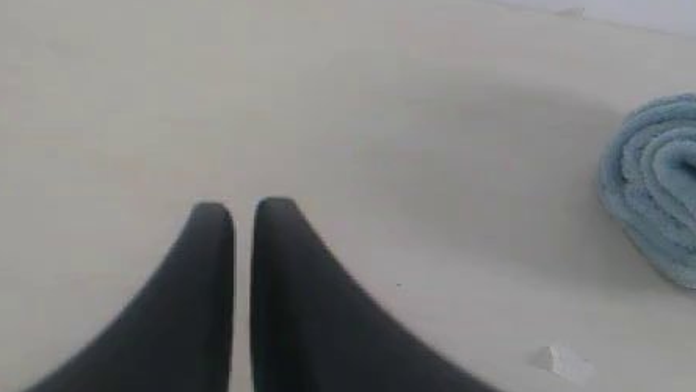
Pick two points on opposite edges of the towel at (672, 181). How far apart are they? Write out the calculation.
Physical size ≈ 9.6 cm
Edges: (672, 96), (672, 283)
Size in the image = 283 - 96 = 187 px
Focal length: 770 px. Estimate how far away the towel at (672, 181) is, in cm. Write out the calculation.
Depth = focal length × physical size / size in the image = 770 × 9.6 / 187 = 39.5 cm
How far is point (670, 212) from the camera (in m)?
0.393
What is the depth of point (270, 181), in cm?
41.2
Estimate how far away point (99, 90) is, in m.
0.454
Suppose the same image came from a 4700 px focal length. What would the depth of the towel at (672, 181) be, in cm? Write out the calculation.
Depth = focal length × physical size / size in the image = 4700 × 9.6 / 187 = 241.3 cm
